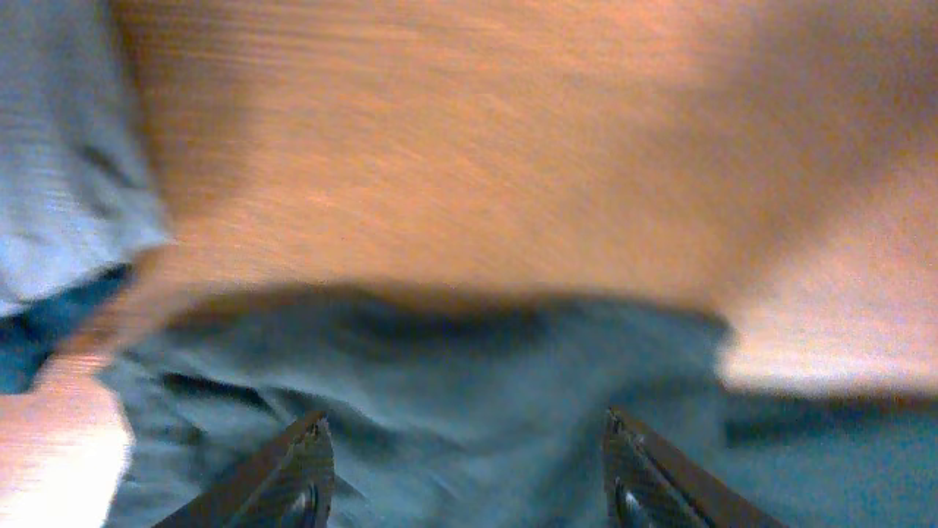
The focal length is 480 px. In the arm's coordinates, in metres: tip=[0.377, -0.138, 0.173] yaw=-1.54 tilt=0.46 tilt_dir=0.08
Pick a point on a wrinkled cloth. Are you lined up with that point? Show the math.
Wrinkled cloth: at (463, 398)
Going straight down, the gripper lands at: (477, 324)
Error right in the image ≈ -0.007 m
Error up in the image ≈ -0.043 m
Image right, in the arm's axes = (cos(yaw), sin(yaw)) = (cos(-1.54), sin(-1.54)) = (0.031, -1.000)
Image up, in the arm's axes = (-sin(yaw), cos(yaw)) = (1.000, 0.031)
Move = error right × image right + error up × image up = -0.007 × (0.031, -1.000) + (-0.043) × (1.000, 0.031) = (-0.043, 0.006) m
New position = tip + move = (0.377, -0.138) + (-0.043, 0.006) = (0.334, -0.132) m
Length of the move = √((-0.043)² + 0.006²) = 0.043 m
Lined up (within 0.02 m)? 0.043 ≥ 0.02, so no
